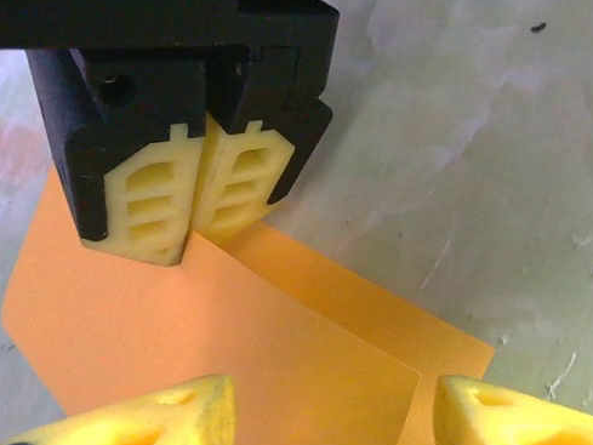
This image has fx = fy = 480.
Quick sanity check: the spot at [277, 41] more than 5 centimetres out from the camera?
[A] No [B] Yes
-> B
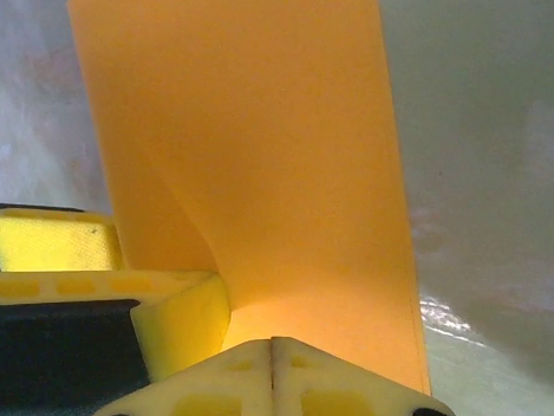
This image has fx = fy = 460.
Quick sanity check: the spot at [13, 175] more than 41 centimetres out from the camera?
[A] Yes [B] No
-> B
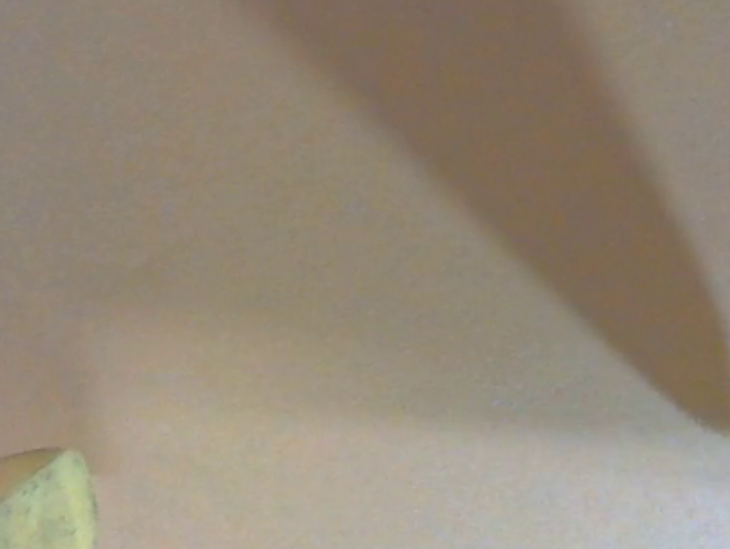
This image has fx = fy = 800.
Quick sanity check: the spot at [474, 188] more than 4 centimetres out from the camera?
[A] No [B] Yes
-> B
